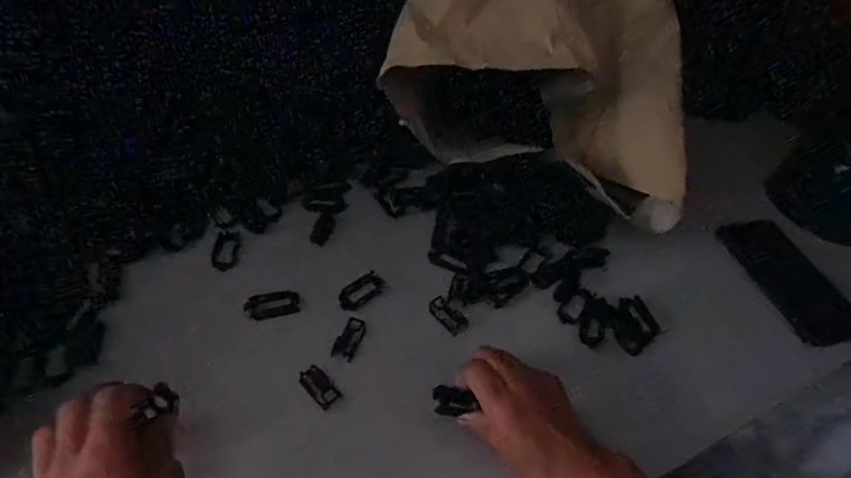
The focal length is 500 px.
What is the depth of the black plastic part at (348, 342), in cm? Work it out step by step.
Opposite edges: (354, 316), (333, 357)
Real span ~ 4.2 cm
Apparent span = sqrt((354 - 333)**2 + (357 - 316)**2) = 46 px
Distance = focal length * real span / apparent span = 500 * 4.2 / 46 = 45.7 cm
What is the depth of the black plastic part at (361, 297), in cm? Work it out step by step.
Opposite edges: (339, 305), (381, 277)
Real span ~ 5.0 cm
Apparent span = sqrt((381 - 339)**2 + (305 - 277)**2) = 50 px
Distance = focal length * real span / apparent span = 500 * 5.0 / 50 = 50.0 cm
